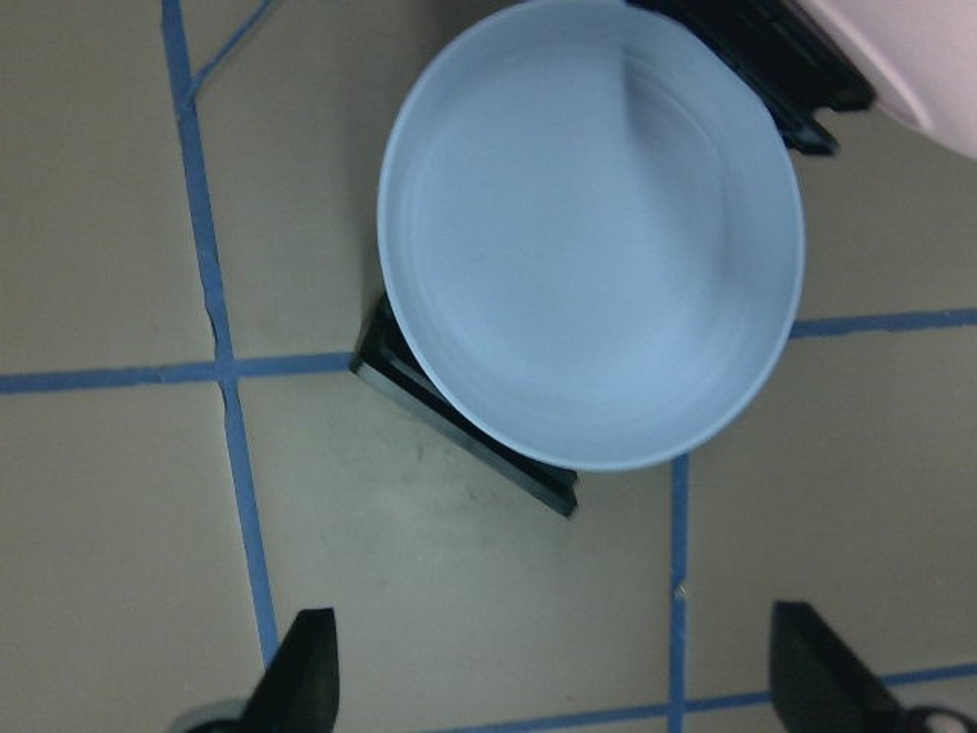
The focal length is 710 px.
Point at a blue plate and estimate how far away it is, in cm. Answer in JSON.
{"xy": [588, 252], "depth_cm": 34.6}
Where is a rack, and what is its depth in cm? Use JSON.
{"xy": [535, 486], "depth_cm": 31.4}
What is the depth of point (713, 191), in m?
0.342
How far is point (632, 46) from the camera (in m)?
0.309
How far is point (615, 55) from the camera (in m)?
0.314
